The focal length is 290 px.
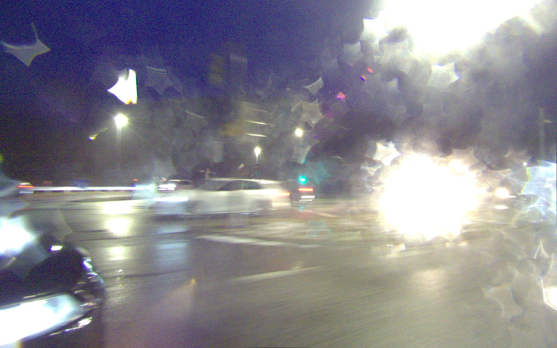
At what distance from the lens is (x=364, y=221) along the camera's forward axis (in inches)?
362

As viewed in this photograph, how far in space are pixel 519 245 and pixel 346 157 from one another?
1635 centimetres

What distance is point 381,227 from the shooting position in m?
8.08

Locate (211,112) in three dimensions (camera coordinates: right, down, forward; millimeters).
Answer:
(-2011, -1756, 8236)

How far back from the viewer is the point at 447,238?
7.34 meters

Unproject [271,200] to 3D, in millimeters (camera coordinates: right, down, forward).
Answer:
(-370, 926, 11074)

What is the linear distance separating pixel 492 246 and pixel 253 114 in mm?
6580

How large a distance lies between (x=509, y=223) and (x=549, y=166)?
51.5 m

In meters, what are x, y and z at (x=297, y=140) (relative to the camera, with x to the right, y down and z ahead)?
(2.42, -5.00, 41.65)

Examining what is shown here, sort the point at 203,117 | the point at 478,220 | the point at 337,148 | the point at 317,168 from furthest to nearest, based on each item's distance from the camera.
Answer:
1. the point at 317,168
2. the point at 337,148
3. the point at 478,220
4. the point at 203,117

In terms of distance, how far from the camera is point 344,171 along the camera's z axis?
75.7 ft

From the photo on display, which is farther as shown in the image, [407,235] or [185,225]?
[185,225]

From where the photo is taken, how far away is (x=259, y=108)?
302 inches

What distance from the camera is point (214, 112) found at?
8.18 metres

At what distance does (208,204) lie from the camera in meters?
9.99

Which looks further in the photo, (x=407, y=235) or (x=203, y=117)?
(x=203, y=117)

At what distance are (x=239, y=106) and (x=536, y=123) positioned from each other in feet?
49.2

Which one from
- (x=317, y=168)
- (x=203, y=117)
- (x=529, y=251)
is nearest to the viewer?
(x=529, y=251)

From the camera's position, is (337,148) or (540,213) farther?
(337,148)

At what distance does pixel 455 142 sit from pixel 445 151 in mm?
478

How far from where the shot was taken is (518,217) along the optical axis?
10.6 metres

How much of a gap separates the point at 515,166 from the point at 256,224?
188 feet

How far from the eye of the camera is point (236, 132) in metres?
7.97
